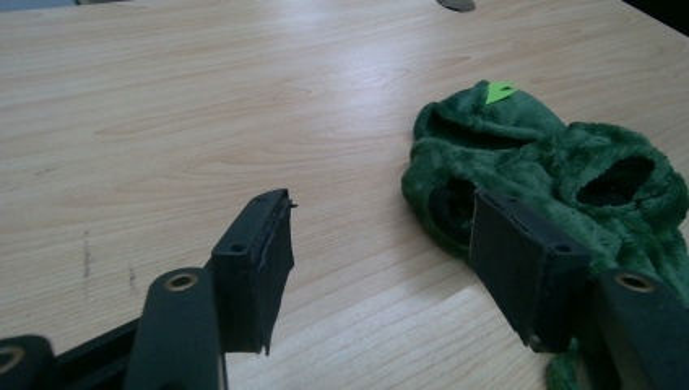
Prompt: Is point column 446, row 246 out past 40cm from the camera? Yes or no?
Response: no

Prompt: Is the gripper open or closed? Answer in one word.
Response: Open

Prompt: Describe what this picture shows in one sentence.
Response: The two black fingers of a gripper are held over a light wood-grain tabletop, with a fuzzy dark green fabric item lying on the right.

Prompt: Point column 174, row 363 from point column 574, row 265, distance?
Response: about 7.3cm

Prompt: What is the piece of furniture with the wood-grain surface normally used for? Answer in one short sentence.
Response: It is normally used as a flat surface for working or putting things on.

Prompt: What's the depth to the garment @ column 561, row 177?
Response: about 22.3cm

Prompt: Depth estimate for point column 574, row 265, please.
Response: about 7.0cm

